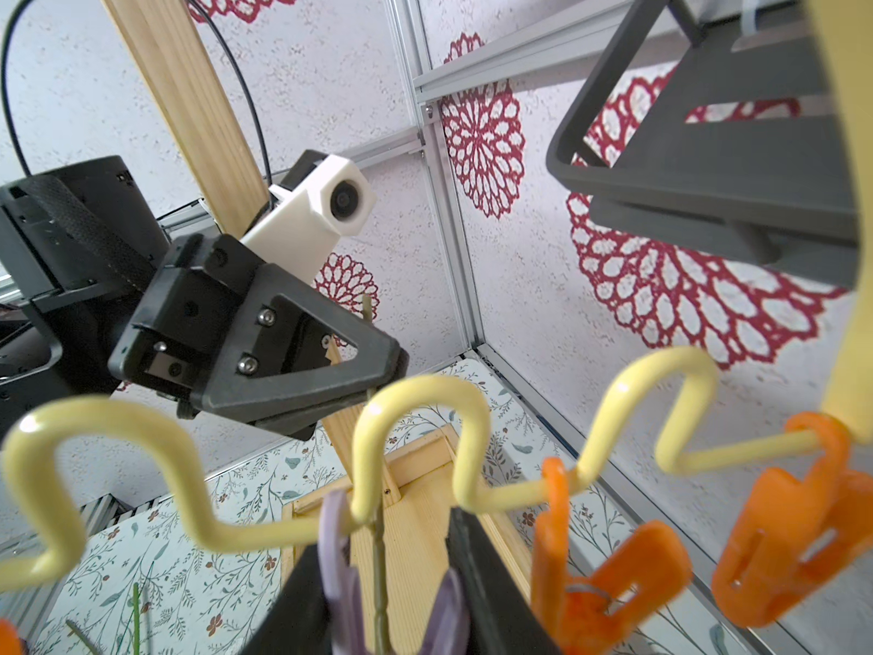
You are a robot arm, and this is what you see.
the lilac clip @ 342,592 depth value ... 0.068 m
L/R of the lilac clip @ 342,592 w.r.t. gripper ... left
